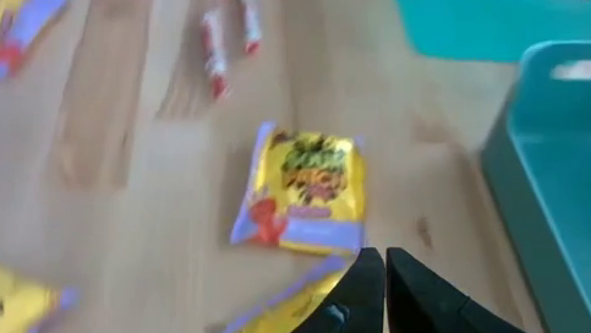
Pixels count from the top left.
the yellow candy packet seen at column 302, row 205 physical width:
2.6 inches
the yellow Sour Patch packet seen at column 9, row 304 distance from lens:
6.4 inches
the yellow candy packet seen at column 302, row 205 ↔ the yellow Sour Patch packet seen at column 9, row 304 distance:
5.3 inches
